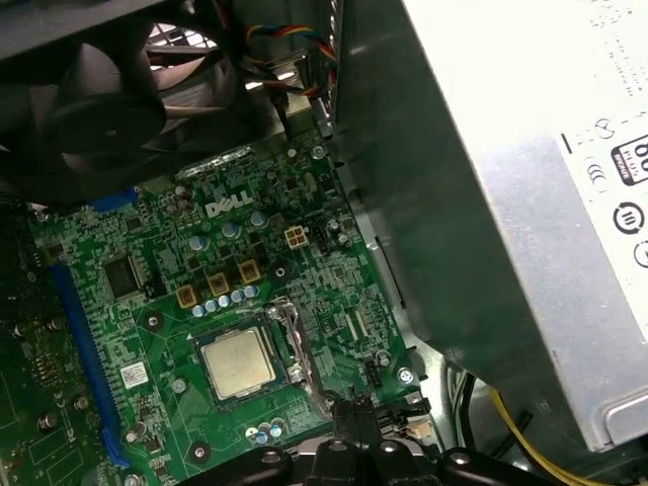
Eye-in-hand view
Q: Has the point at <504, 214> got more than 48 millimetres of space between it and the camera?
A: yes
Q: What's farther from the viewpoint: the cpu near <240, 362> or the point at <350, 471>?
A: the cpu near <240, 362>
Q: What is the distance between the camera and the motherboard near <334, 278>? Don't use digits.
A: two hundred twenty-four millimetres
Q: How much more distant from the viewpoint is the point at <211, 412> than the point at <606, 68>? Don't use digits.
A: one hundred thirty-two millimetres
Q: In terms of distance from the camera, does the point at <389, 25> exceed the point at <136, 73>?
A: no
